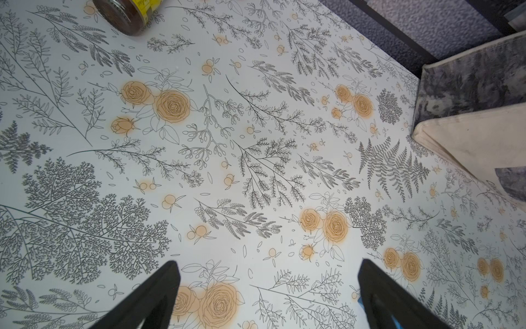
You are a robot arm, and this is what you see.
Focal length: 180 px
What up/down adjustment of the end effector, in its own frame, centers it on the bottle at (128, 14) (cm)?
13.1 centimetres up
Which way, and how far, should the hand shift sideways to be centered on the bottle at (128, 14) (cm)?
14.3 centimetres to the left
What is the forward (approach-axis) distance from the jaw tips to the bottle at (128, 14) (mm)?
around 175 millimetres
